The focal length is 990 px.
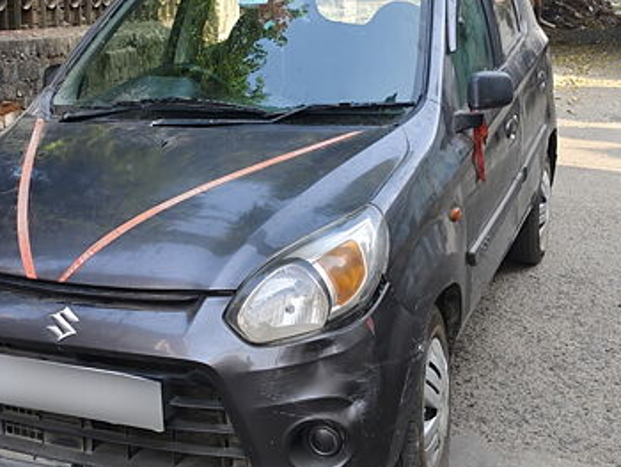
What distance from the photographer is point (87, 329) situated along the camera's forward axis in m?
2.49

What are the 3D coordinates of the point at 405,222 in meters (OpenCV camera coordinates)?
(0.27, -0.03, 2.85)

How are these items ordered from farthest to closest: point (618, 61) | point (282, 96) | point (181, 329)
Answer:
point (618, 61), point (282, 96), point (181, 329)

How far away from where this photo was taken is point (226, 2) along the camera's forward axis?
3926mm

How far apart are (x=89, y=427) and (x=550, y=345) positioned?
2.43 metres

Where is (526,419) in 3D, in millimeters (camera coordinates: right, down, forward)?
(782, 676, 3723)

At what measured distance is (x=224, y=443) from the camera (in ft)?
8.43

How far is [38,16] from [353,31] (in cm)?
411

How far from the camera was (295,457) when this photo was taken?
101 inches

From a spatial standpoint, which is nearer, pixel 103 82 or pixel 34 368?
pixel 34 368

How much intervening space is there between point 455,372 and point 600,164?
4.67 m

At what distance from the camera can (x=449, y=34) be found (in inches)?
144

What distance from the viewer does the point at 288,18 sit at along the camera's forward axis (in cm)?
377

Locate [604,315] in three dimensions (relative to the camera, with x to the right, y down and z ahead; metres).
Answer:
(1.38, 0.38, 4.80)

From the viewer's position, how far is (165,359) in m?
2.45

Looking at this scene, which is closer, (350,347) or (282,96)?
(350,347)

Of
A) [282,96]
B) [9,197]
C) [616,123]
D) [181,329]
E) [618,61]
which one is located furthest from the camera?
[618,61]

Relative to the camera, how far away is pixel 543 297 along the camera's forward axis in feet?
16.5

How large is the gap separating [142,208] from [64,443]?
673 millimetres

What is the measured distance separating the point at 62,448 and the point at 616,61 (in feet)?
51.3

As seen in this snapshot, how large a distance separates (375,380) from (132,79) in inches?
68.4

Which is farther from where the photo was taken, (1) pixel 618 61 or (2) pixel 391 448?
(1) pixel 618 61

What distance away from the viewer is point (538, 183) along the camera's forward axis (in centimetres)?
520
